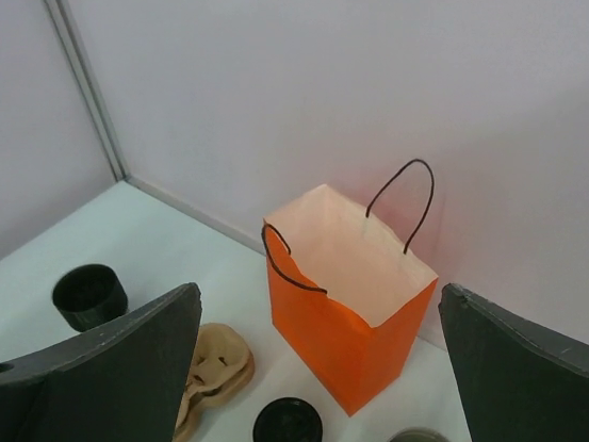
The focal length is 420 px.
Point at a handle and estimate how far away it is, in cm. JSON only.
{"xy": [415, 161], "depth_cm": 54.3}
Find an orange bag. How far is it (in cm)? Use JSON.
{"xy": [352, 294], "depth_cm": 54.1}
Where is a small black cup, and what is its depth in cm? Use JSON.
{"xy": [88, 295], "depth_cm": 64.8}
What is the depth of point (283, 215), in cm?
54.5
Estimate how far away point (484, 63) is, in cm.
42.7
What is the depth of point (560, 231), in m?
0.497
